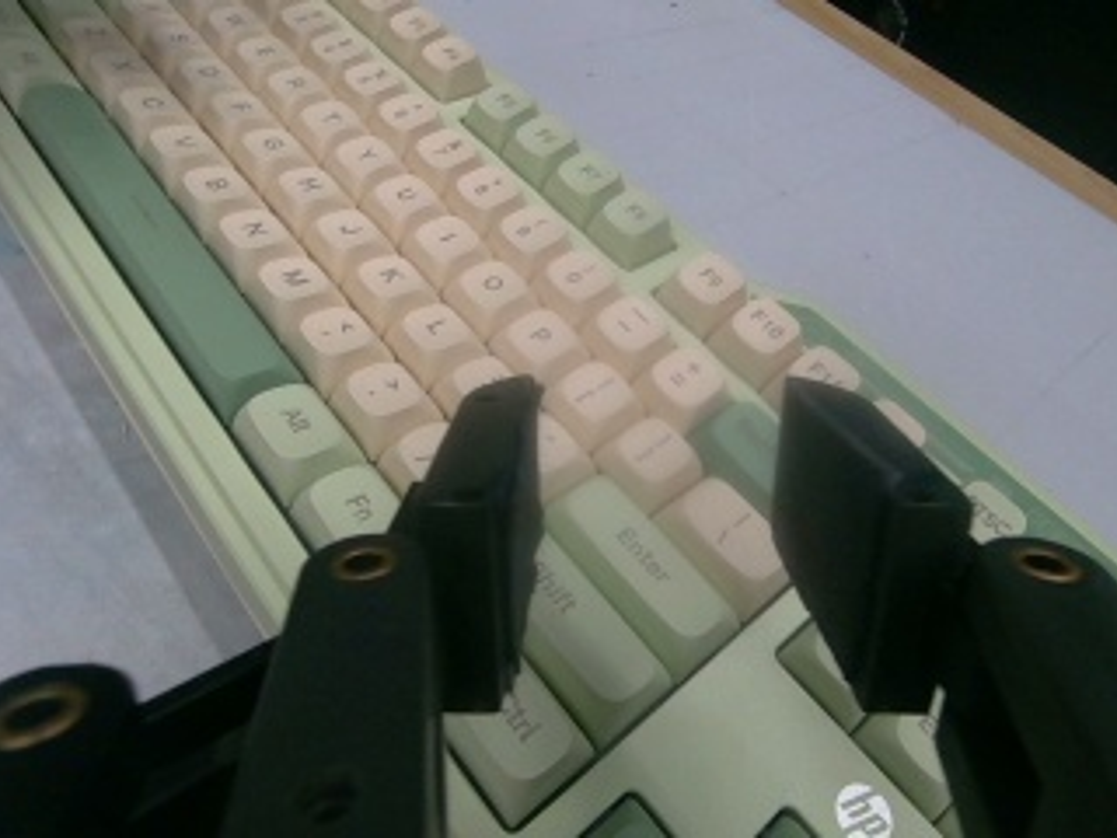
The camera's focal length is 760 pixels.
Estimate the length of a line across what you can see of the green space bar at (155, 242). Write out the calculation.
True span ≈ 1.8 cm
Edges: (121, 268), (186, 221)
Apparent span = √((186 − 121)² + (268 − 221)²) = 80 px
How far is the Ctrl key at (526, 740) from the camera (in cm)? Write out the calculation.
True span ≈ 1.7 cm
Edges: (472, 778), (564, 714)
Apparent span = √((564 − 472)² + (778 − 714)²) = 112 px
Depth = focal length × true span / apparent span = 760 × 1.7 / 112 = 11.5 cm
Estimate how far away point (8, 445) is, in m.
0.16
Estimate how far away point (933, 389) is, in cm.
24.4
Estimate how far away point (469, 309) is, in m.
0.18
